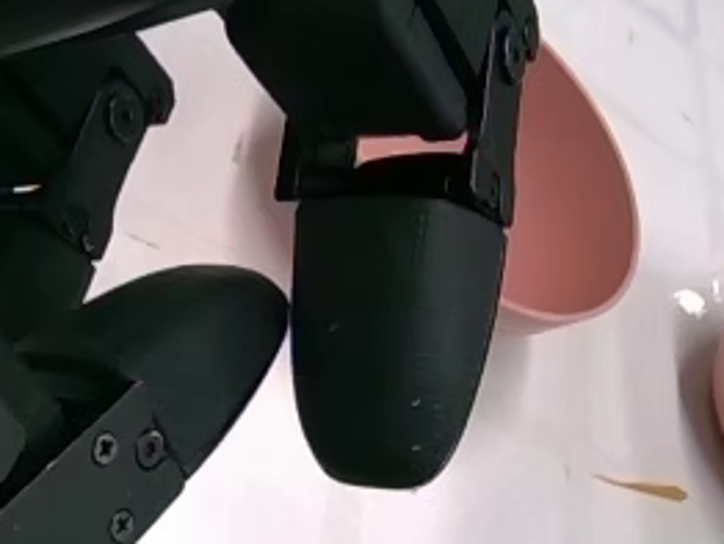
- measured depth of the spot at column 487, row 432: 33.8 cm.
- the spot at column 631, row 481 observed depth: 37.1 cm.
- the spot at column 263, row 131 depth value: 33.7 cm.
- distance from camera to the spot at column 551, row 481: 34.6 cm.
